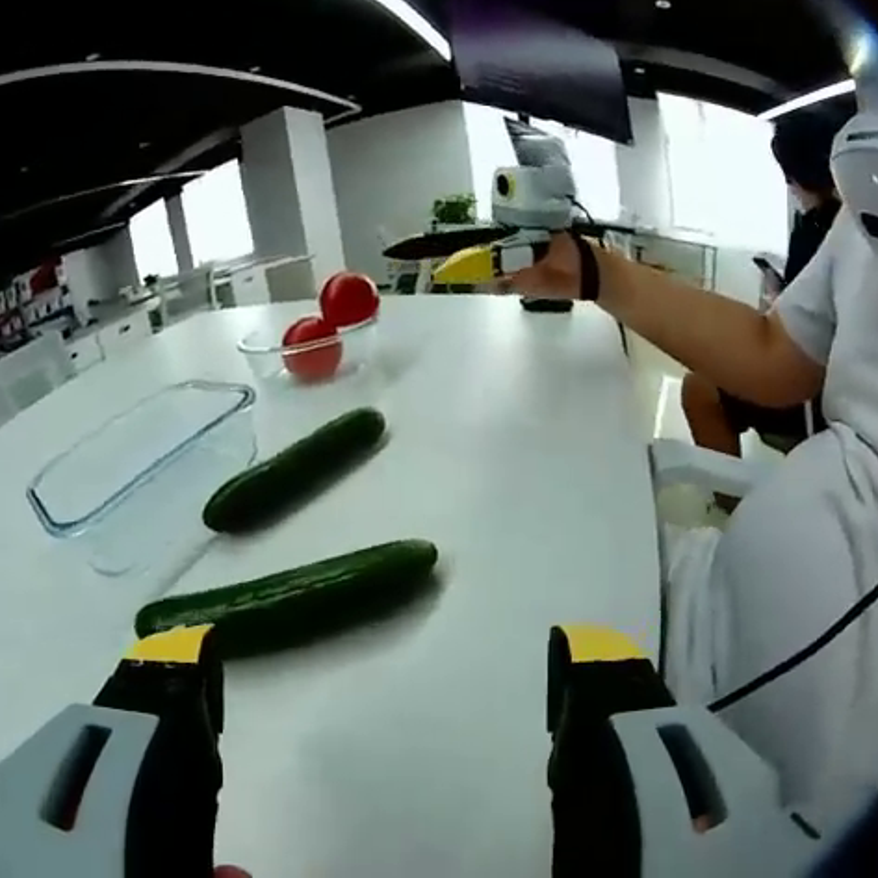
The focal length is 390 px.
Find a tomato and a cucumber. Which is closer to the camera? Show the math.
Tomato: pixel (348, 297), depth ≈ 40.4 cm
Cucumber: pixel (257, 496), depth ≈ 24.3 cm
Depths: 24.3 < 40.4
Answer: cucumber
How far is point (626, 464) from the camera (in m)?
0.247
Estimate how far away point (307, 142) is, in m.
3.221
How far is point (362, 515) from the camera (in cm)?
24.7
